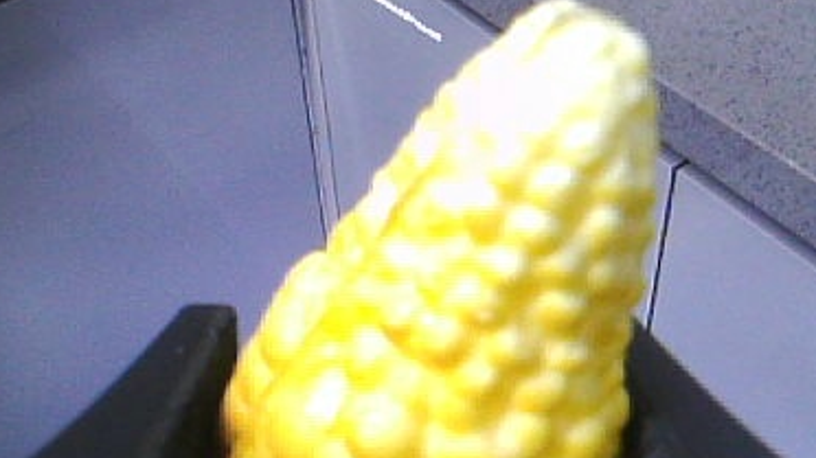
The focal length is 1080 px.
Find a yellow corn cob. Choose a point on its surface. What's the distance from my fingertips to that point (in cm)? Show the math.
Where the fingertips would meet: at (412, 383), depth ≈ 12.0 cm
Yellow corn cob: at (426, 406), depth ≈ 8.2 cm
Forward = object depth - fingertip depth = 8.2 - 12.0 = -3.8 cm
Right of the fingertips ≈ 0.1 cm
Down from the fingertips ≈ -0.8 cm
Straight-line distance = √(forward² + right² + down²) = √((-3.8)² + 0.1² + (-0.8)²) = 3.9 cm
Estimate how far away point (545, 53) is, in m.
0.088
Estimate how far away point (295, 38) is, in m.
0.959
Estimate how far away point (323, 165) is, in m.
1.056
